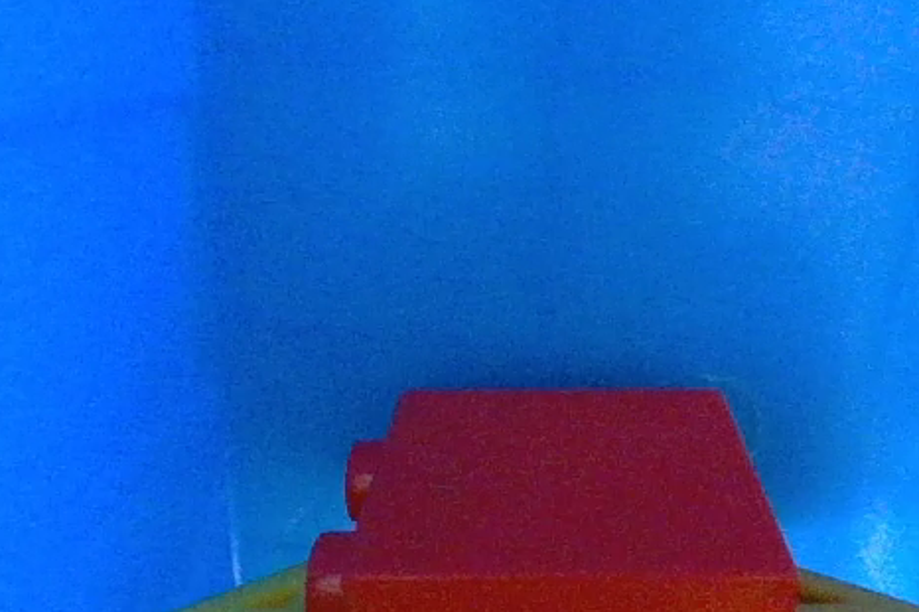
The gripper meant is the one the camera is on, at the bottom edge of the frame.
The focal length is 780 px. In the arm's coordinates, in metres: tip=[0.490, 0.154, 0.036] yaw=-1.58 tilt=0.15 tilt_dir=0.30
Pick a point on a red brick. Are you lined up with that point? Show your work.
Red brick: at (561, 575)
Going straight down, the gripper lands at: (543, 603)
Gap right in the picture ≈ 0.003 m
Gap up in the picture ≈ 0.021 m
Picture right, in the arm's axes = (cos(yaw), sin(yaw)) = (cos(-1.58), sin(-1.58)) = (-0.009, -1.000)
Picture up, in the arm's axes = (-sin(yaw), cos(yaw)) = (1.000, -0.009)
Move = gap right × picture right + gap up × picture up = 0.003 × (-0.009, -1.000) + 0.021 × (1.000, -0.009) = (0.021, -0.003) m
Goal = tip + move = (0.490, 0.154) + (0.021, -0.003) = (0.511, 0.151) m
Distance to move = √(0.021² + (-0.003)²) = 0.021 m
Lined up (within 0.02 m)? 0.021 ≥ 0.02, so no
